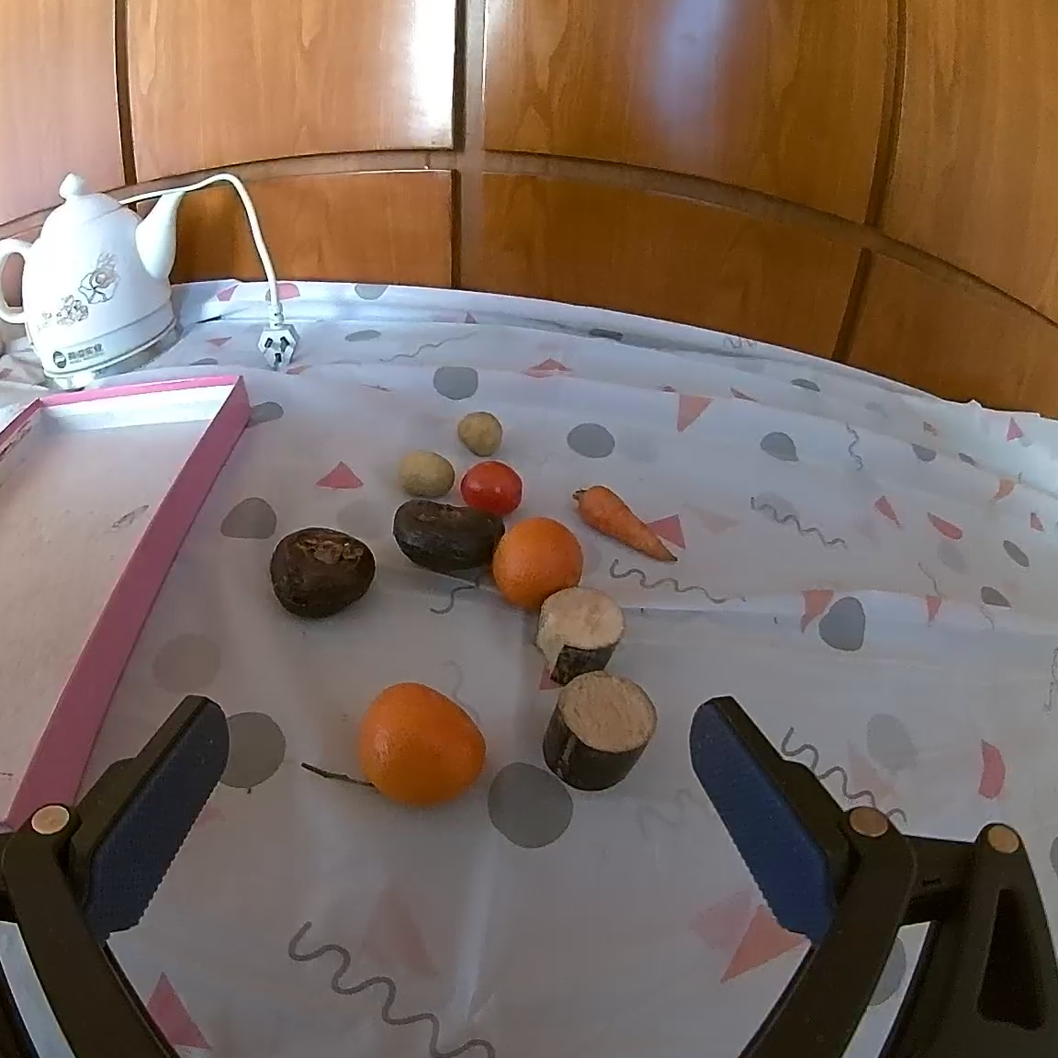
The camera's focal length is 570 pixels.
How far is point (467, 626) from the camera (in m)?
0.234
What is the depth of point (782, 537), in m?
0.288
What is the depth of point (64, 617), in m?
0.218
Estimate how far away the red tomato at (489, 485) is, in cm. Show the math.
True span: about 3.0 cm
Edge pixels: (463, 477), (521, 496)
Span in the image = sqrt((521 - 463)^2 + (496 - 477)^2) = 61 px
Depth = focal length * true span / span in the image = 570 * 3.0 / 61 = 28.0 cm
